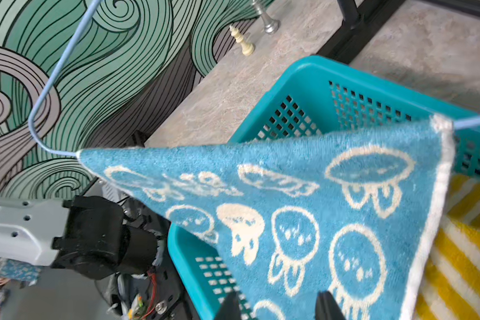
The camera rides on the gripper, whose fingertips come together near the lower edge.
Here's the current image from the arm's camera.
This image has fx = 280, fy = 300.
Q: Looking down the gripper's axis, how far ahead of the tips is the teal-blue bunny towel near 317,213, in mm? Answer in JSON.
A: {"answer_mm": 104}
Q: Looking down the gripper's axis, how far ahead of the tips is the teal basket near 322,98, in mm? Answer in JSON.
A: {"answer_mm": 274}
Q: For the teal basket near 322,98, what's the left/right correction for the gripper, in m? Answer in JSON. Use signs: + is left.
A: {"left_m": -0.058}
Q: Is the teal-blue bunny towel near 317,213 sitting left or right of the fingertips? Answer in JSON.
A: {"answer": "right"}
